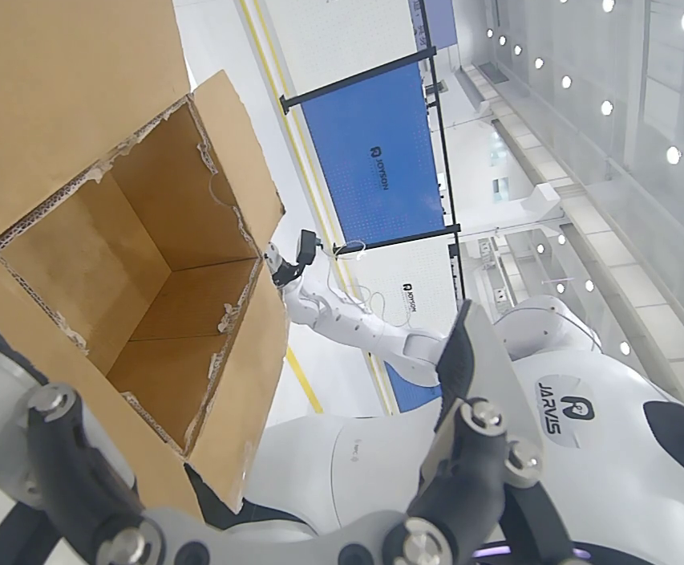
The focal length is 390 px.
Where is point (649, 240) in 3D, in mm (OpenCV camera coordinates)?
(4067, -559, 5609)

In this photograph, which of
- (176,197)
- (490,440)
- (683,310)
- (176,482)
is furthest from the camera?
(683,310)

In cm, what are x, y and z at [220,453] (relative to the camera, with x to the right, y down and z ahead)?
(-11.9, 16.9, 36.0)

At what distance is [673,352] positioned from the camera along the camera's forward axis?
4.935 meters

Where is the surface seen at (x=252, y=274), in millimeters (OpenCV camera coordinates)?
(-119, -11, 506)

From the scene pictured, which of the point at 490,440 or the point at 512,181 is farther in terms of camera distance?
the point at 512,181

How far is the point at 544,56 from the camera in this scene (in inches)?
266.27

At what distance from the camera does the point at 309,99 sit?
2.946m

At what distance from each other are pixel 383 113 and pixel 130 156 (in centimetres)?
277.1

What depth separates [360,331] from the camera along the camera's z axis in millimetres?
860

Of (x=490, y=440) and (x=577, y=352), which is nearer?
(x=490, y=440)

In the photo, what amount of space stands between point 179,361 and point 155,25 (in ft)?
1.069

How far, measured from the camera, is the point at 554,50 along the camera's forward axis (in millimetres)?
6520

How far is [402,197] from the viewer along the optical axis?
3.327 metres

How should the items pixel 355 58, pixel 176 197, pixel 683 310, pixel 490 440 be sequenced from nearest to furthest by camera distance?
pixel 490 440 → pixel 176 197 → pixel 355 58 → pixel 683 310

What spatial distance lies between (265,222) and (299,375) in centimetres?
211.6

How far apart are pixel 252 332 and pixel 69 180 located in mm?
279

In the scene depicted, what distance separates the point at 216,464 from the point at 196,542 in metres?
0.340

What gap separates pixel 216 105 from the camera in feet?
1.474

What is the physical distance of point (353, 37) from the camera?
267.0 centimetres

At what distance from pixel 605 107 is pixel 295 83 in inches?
200.48

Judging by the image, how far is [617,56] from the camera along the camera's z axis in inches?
212.66

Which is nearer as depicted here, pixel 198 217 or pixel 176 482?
pixel 176 482
